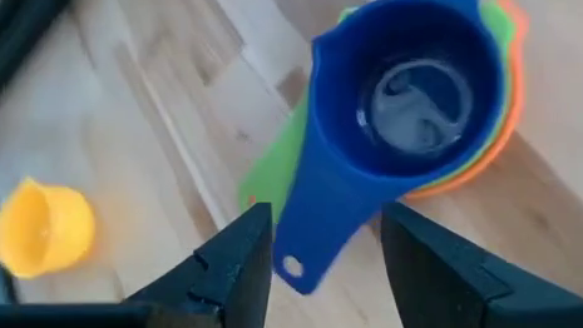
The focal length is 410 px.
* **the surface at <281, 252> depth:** 7.4 inches
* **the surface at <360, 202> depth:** 6.4 inches
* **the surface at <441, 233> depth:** 3.3 inches
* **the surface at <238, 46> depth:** 10.9 inches
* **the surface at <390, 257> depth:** 3.9 inches
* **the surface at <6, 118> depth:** 16.4 inches
